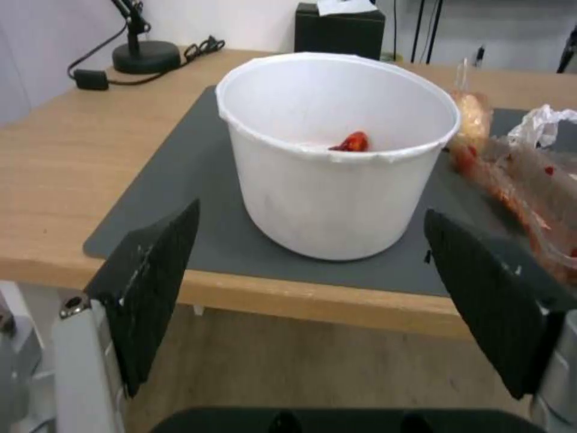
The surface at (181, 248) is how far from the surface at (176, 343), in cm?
118.7 cm
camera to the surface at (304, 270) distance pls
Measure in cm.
27.4 cm
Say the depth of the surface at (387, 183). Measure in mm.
233 mm
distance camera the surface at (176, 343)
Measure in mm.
1159 mm
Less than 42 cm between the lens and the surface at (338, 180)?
yep
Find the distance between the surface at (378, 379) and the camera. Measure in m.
1.066 m
